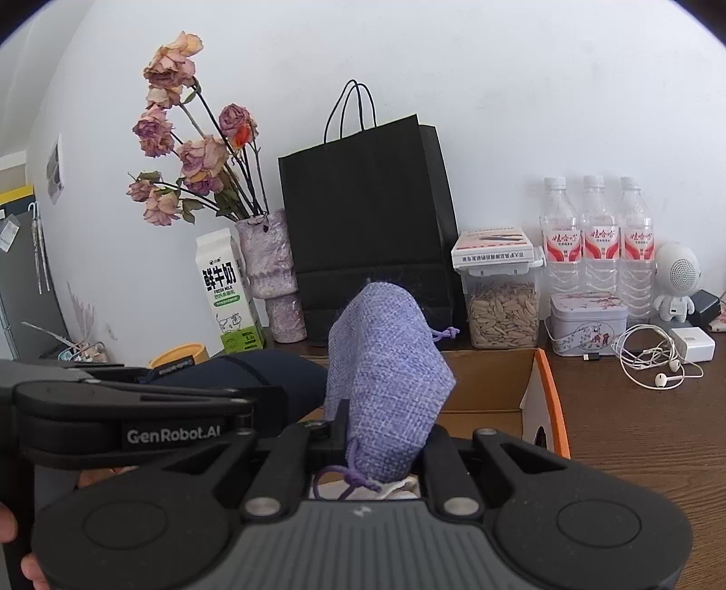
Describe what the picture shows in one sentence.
A black gripper holds a purple fabric pouch near an open box on a wooden table, with a black paper bag, a vase of flowers, a milk carton, a tub of seeds and plastic bottles behind it.

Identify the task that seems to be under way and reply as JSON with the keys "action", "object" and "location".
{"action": "holding and moving", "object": "purple fabric pouch", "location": "over or beside an open box on a table"}

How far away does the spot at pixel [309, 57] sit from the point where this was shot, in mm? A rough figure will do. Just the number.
489

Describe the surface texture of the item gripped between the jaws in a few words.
Coarse, burlap-like weave

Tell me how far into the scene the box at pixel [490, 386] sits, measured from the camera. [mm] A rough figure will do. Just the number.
308

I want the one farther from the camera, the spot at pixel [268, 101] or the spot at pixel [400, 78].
spot at pixel [268, 101]

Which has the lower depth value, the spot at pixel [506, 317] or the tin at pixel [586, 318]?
tin at pixel [586, 318]

